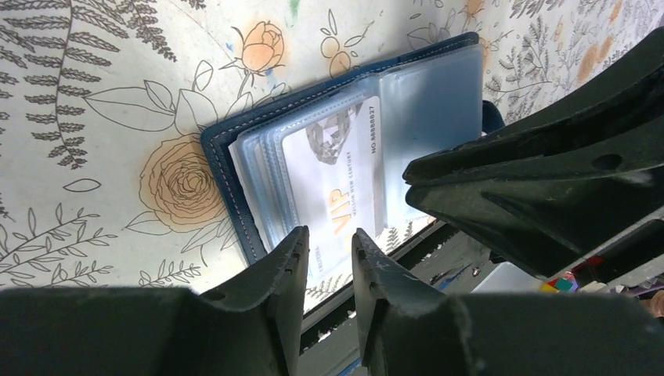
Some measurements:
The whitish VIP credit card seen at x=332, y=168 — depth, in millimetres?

It's 153 mm away.

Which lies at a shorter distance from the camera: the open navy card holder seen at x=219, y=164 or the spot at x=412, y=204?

I'd say the open navy card holder seen at x=219, y=164.

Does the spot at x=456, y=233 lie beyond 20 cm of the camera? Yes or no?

yes

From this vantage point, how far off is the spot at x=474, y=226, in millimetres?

I'd estimate 163 mm.

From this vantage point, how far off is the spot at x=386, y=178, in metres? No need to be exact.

I'd estimate 0.18 m.

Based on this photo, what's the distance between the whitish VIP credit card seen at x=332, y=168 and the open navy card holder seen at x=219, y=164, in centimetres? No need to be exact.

~5 cm

